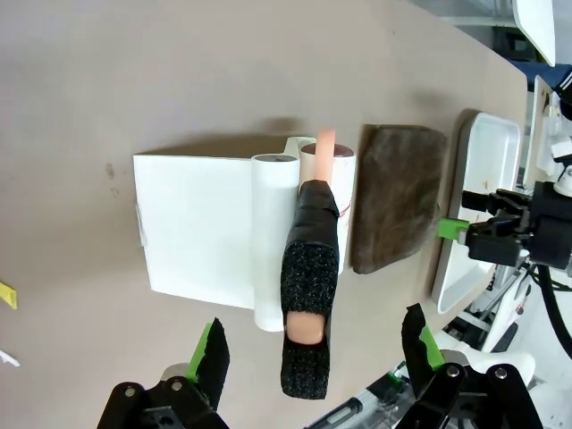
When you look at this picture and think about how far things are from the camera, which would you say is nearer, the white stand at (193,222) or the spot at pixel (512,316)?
the white stand at (193,222)
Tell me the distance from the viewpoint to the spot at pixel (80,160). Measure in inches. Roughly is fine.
roughly 7 inches
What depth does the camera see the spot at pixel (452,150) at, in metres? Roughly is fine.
roughly 0.44 metres
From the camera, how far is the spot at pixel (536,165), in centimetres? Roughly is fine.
roughly 148 centimetres
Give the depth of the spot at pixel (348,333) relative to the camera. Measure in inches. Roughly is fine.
roughly 16 inches
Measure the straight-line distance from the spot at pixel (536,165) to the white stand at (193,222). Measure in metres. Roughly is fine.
roughly 2.02 metres
